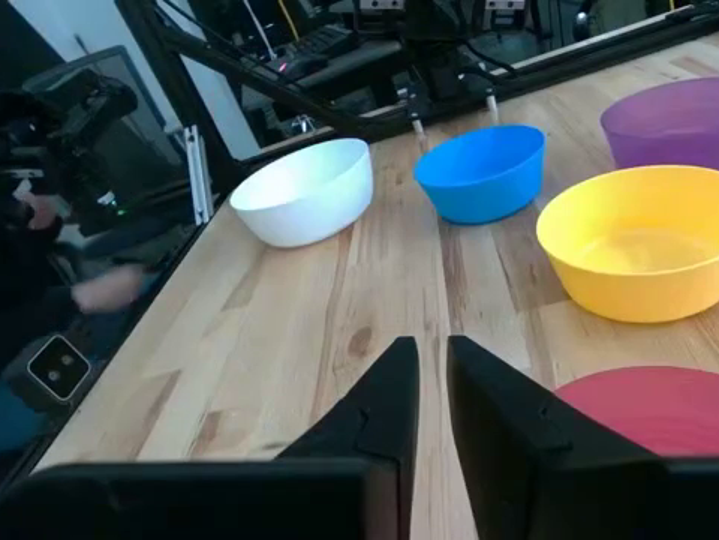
Give your best guess for how wide the blue bowl seen at (460,170) is. 100mm wide.
So how far away from us is the purple bowl seen at (686,135) in this picture? It's about 357mm away.
